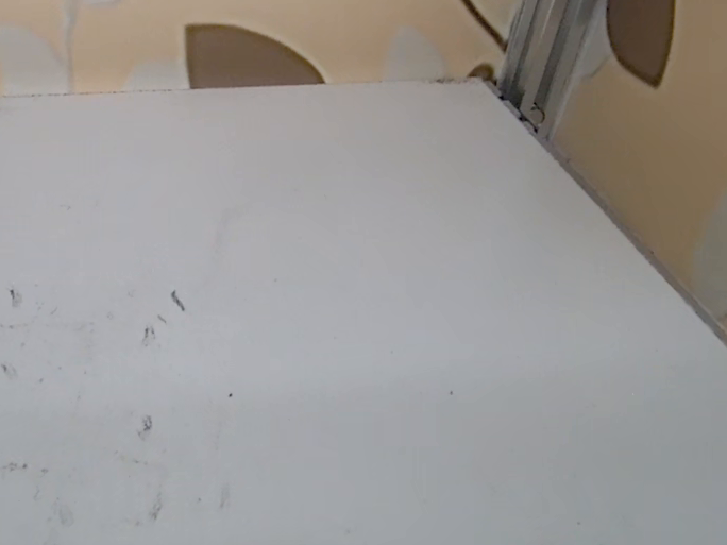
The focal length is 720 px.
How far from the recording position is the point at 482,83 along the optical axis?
1.684 feet

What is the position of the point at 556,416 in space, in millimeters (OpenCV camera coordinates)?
(68, 52, 292)

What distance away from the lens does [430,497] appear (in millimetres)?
251

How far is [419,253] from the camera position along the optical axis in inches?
14.11

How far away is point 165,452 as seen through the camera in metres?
0.24

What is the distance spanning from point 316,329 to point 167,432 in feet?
0.27

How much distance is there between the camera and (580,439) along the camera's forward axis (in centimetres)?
28.5

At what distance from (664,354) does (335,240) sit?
0.14 m

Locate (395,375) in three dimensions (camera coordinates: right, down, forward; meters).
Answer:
(0.010, 0.039, 0.292)

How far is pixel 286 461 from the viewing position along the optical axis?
9.82 inches

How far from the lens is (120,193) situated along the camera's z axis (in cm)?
35.7

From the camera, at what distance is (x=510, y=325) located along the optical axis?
1.078 feet

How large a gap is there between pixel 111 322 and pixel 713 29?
1.164 ft

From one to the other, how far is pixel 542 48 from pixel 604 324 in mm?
253

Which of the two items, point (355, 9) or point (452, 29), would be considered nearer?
point (355, 9)

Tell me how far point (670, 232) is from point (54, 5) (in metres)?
0.39

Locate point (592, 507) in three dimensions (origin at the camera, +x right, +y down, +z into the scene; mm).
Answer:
(72, 75, 262)

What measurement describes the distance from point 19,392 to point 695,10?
0.41m

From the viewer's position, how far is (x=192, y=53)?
47.8 centimetres
